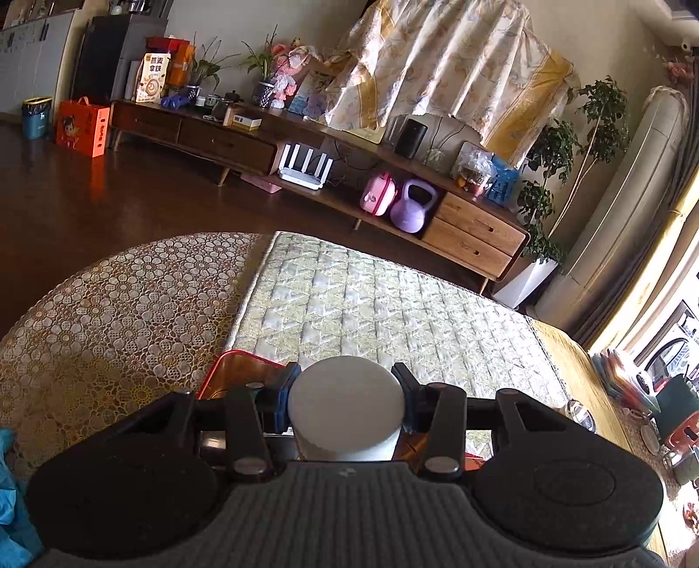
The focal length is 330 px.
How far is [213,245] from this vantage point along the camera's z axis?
407mm

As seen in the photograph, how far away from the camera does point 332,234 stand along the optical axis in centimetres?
166.8

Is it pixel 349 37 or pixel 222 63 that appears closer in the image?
pixel 349 37

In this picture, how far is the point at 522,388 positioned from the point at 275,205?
5.110 ft

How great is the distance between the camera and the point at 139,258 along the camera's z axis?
33.4cm

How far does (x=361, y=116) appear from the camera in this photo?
154.0cm

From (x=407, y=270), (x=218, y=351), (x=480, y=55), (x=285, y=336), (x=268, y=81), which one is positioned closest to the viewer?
(x=218, y=351)

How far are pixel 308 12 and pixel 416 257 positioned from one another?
152.7cm

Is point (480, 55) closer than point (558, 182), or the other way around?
point (480, 55)

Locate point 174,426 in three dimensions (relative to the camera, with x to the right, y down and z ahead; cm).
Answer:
(-4.4, 3.5, 7.1)

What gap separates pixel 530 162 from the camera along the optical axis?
4.806 feet

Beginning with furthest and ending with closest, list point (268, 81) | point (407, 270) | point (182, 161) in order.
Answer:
point (182, 161), point (268, 81), point (407, 270)

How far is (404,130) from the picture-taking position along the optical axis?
158.1 centimetres

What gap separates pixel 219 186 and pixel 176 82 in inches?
31.44

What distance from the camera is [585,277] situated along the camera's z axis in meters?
1.515

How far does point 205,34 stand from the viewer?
1.403 m

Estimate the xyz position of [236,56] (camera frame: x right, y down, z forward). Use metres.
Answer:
(-0.644, -1.378, 1.474)

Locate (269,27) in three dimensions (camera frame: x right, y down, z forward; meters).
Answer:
(-0.434, -1.490, 1.366)

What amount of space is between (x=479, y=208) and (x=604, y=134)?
914mm

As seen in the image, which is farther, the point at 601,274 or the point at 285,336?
the point at 601,274

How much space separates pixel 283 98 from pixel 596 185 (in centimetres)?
185.8

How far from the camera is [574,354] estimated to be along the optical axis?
22.66 inches

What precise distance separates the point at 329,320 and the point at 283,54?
169.0 centimetres
